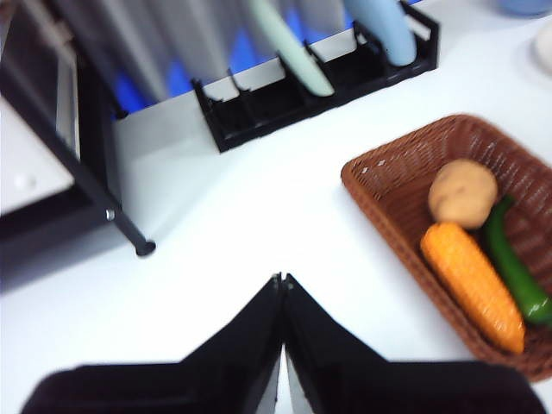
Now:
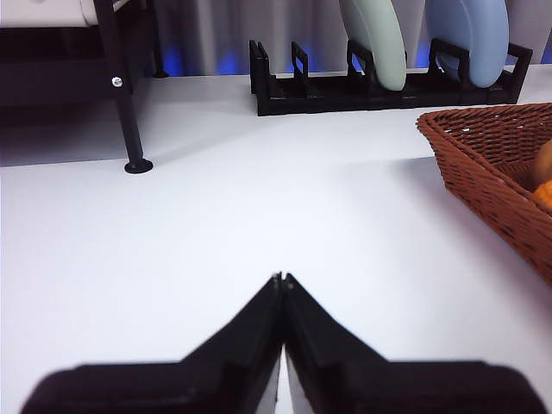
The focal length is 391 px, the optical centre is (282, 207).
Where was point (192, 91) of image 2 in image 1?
[156, 132]
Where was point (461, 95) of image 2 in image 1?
[386, 78]
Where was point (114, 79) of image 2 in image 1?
[107, 216]
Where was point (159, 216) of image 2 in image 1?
[177, 296]
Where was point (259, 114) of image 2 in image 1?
[220, 150]
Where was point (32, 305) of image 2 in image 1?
hidden
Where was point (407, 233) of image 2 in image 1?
[349, 266]
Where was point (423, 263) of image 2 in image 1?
[361, 293]
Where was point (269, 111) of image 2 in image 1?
[227, 145]
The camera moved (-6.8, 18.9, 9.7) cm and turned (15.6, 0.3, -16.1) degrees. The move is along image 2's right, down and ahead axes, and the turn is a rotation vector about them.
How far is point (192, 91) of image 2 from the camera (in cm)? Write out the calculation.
Same point in image 1: (156, 132)
Lens distortion: small
With the camera's turn undone = (156, 132) rotated by (-15.6, -0.3, 16.1) degrees = (167, 207)
Parallax in y = 207 - 91 = 116 px
Pixels from centre = 207 - 207 = 0 px
Depth = (focal length * move down - pixels from centre * move ahead) / parallax = (391 * 18.9 - 0 * 9.7) / 116 = (7389.9 - 0) / 116 = 7389.9 / 116 = 63.7 cm
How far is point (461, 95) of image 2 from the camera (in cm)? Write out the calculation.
Same point in image 1: (386, 78)
Lens distortion: small
With the camera's turn undone = (386, 78) rotated by (-15.6, -0.3, 16.1) degrees = (396, 219)
Parallax in y = 219 - 95 = 124 px
Pixels from centre = 219 - 207 = 12 px
Depth = (focal length * move down - pixels from centre * move ahead) / parallax = (391 * 18.9 - 12 * 9.7) / 124 = (7389.9 - 116.4) / 124 = 7273.5 / 124 = 58.7 cm
